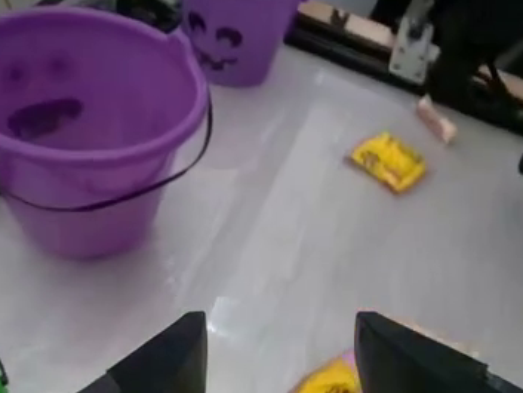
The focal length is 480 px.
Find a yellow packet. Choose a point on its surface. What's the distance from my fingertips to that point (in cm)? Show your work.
Where the fingertips would meet: pixel (284, 342), depth ≈ 11.0 cm
Yellow packet: pixel (391, 162), depth ≈ 53.1 cm
Forward = object depth − fingertip depth = 53.1 − 11.0 = 42.1 cm
Right of the fingertips ≈ 15.9 cm
Down from the fingertips ≈ -12.6 cm
Total distance = √(forward² + right² + down²) = √(42.1² + 15.9² + (-12.6)²) = 46.7 cm
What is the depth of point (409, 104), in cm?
63.0
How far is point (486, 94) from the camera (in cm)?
66.0
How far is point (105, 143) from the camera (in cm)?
40.8
